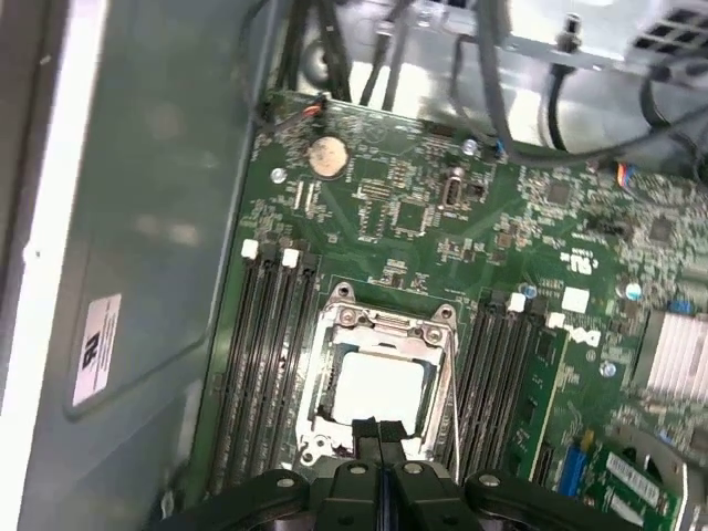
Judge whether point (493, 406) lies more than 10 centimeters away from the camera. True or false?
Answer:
True.
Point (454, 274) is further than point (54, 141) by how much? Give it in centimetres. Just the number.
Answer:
15.1
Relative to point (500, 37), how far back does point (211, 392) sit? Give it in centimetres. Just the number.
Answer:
8.6
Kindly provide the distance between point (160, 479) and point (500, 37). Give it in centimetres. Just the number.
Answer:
24.6
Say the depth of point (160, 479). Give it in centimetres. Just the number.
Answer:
21.6
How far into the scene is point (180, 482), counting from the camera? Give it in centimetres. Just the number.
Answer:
24.0
